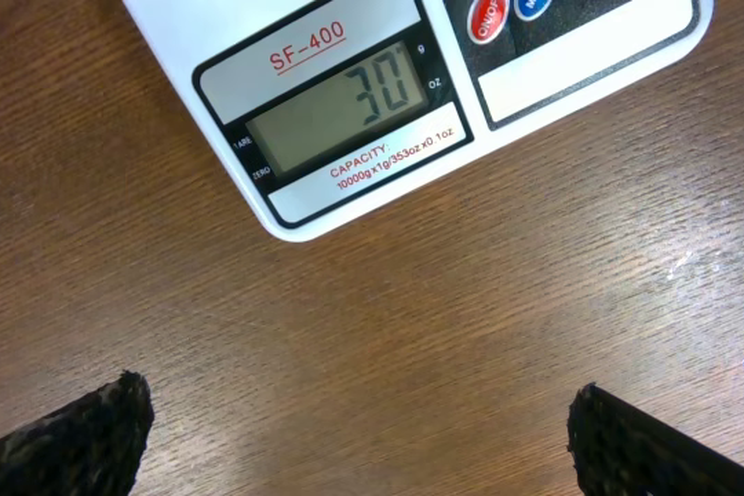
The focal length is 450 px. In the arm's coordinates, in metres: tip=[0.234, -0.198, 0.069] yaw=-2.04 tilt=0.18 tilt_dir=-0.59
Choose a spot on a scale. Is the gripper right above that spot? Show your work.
Scale: at (350, 95)
Where the gripper would land: (362, 278)
Error right in the picture ≈ -0.004 m
Error up in the picture ≈ 0.066 m
Picture right, in the arm's axes = (cos(yaw), sin(yaw)) = (cos(-2.04), sin(-2.04)) = (-0.452, -0.892)
Picture up, in the arm's axes = (-sin(yaw), cos(yaw)) = (0.892, -0.452)
Move = error right × picture right + error up × picture up = -0.004 × (-0.452, -0.892) + 0.066 × (0.892, -0.452) = (0.061, -0.026) m
Target = tip + move = (0.234, -0.198) + (0.061, -0.026) = (0.295, -0.224) m
Distance to move = √(0.061² + (-0.026)²) = 0.066 m
Lined up (within 0.02 m)? 0.066 ≥ 0.02, so no
